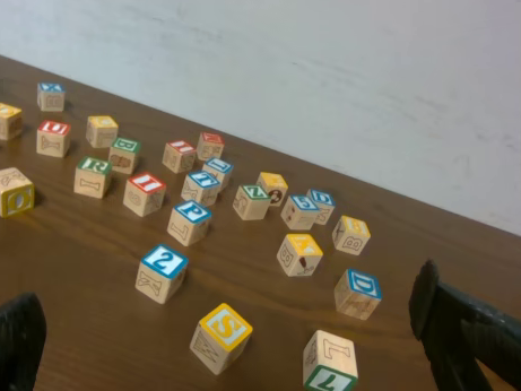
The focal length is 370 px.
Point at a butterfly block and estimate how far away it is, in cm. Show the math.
Location: (298, 253)
Endpoints: (277, 255), (322, 255)
Apparent size = 322 - 277 = 45 px
True size ≈ 4.5 cm
Distance from the camera = focal length * true size / apparent size = 370 * 4.5 / 45 = 37.0 cm
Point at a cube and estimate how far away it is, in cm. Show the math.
Location: (7, 185)
Endpoints: (3, 169), (14, 214)
Apparent size = sqrt((14 - 3)^2 + (214 - 169)^2) = 46 px
True size ≈ 4.2 cm
Distance from the camera = focal length * true size / apparent size = 370 * 4.2 / 46 = 33.8 cm
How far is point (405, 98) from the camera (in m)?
0.542
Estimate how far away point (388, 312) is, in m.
0.365
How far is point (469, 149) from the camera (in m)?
0.559
